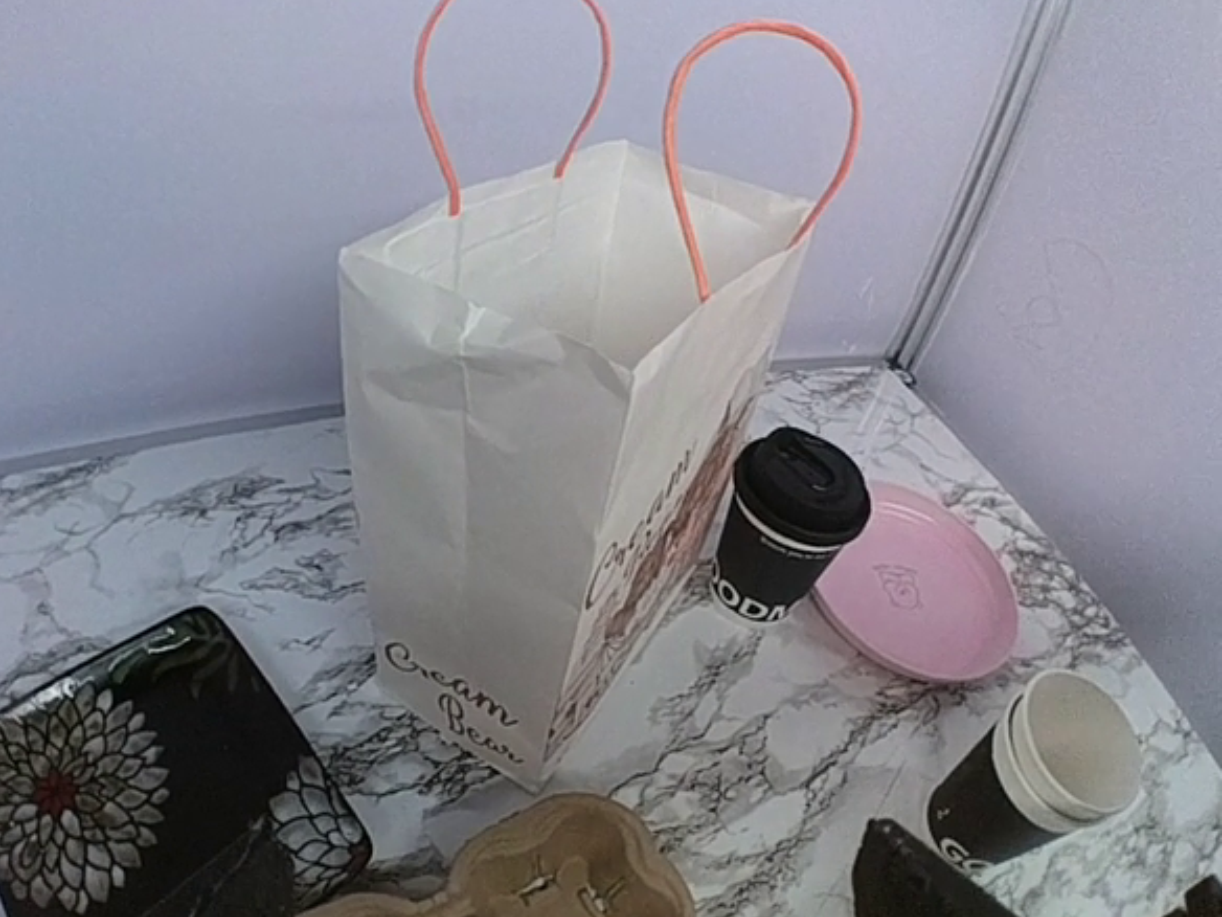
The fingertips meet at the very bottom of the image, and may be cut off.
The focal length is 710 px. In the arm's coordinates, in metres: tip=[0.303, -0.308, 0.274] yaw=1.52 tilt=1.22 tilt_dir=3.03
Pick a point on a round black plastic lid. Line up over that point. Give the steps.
Round black plastic lid: pixel (800, 486)
Where the gripper would land: below the picture
Offset right in the picture ≈ 0.160 m
Offset up in the picture ≈ 0.258 m
Picture right, in the arm's axes = (cos(yaw), sin(yaw)) = (cos(1.52), sin(1.52)) = (0.051, 0.999)
Picture up, in the arm's axes = (-sin(yaw), cos(yaw)) = (-0.999, 0.051)
Move = offset right × picture right + offset up × picture up = 0.160 × (0.051, 0.999) + 0.258 × (-0.999, 0.051) = (-0.250, 0.173) m
New position = tip + move = (0.303, -0.308) + (-0.250, 0.173) = (0.053, -0.135) m
Distance to move = √((-0.250)² + 0.173²) = 0.304 m
Lined up to begin with (within 0.02 m)? 0.304 ≥ 0.02, so no
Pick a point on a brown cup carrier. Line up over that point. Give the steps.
Brown cup carrier: pixel (563, 901)
Where the gripper would land: below the picture
Offset right in the picture ≈ 0.042 m
Offset up in the picture ≈ 0.059 m
Picture right, in the arm's axes = (cos(yaw), sin(yaw)) = (cos(1.52), sin(1.52)) = (0.051, 0.999)
Picture up, in the arm's axes = (-sin(yaw), cos(yaw)) = (-0.999, 0.051)
Move = offset right × picture right + offset up × picture up = 0.042 × (0.051, 0.999) + 0.059 × (-0.999, 0.051) = (-0.057, 0.045) m
New position = tip + move = (0.303, -0.308) + (-0.057, 0.045) = (0.246, -0.263) m
Distance to move = √((-0.057)² + 0.045²) = 0.073 m
Lined up to begin with (within 0.02 m)? 0.073 ≥ 0.02, so no
